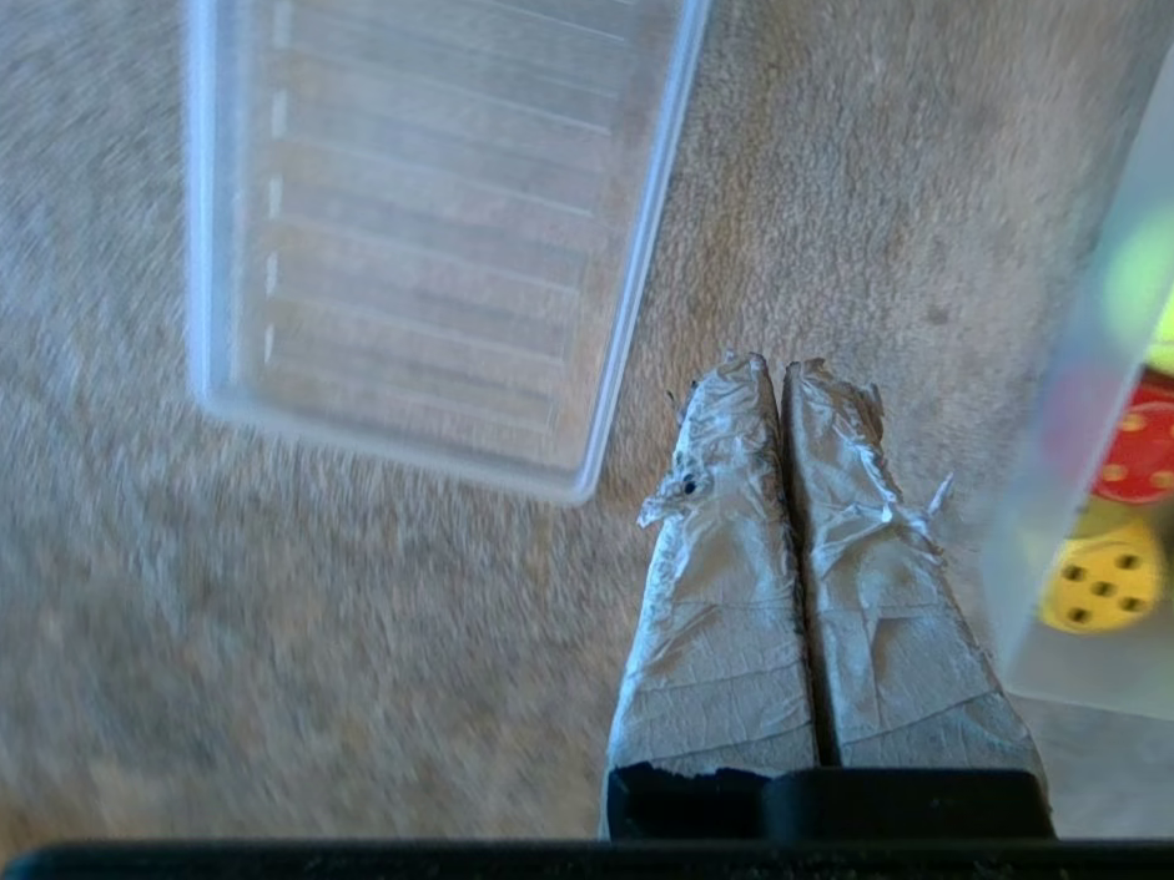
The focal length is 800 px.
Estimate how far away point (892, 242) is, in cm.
33.2
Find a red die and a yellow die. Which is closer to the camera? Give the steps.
Red die: at (1160, 439), depth: about 30.3 cm
Yellow die: at (1106, 585), depth: about 33.6 cm
Compare the depths: 30.3 < 33.6
Closer: red die
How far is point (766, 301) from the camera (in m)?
0.343
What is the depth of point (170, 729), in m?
0.450
